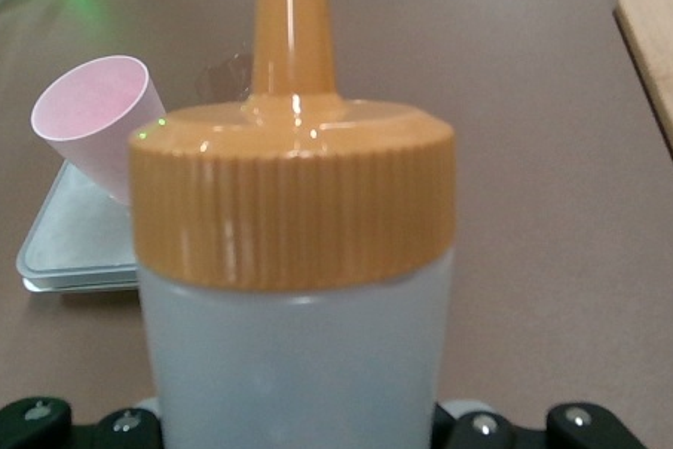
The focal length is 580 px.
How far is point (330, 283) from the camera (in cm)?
7.6
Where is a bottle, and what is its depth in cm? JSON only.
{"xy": [293, 207], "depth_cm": 7.3}
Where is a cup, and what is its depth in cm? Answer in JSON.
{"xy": [85, 115], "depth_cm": 38.9}
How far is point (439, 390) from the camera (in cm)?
32.1
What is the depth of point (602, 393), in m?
0.303
